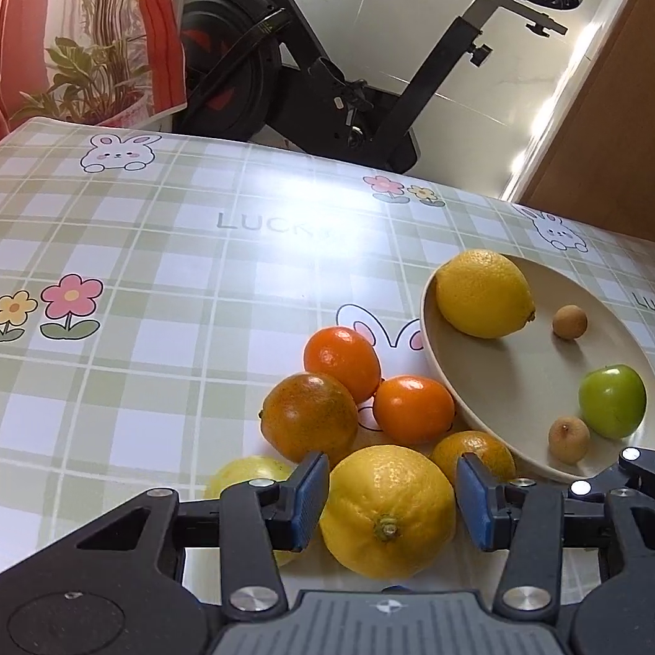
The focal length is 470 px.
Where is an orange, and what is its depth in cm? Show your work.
Location: (415, 409)
Edges: (372, 411), (455, 411)
Apparent size = 455 - 372 = 83 px
Actual size ≈ 4.1 cm
Depth = focal length × actual size / apparent size = 470 × 4.1 / 83 = 23.2 cm
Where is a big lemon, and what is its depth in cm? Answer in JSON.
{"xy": [387, 545], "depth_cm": 14.0}
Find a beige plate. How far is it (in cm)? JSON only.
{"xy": [530, 380], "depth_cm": 29.8}
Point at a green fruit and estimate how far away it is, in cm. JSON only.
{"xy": [612, 391], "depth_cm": 26.3}
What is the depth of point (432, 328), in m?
0.278
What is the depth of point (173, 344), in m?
0.232
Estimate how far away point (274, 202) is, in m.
0.346
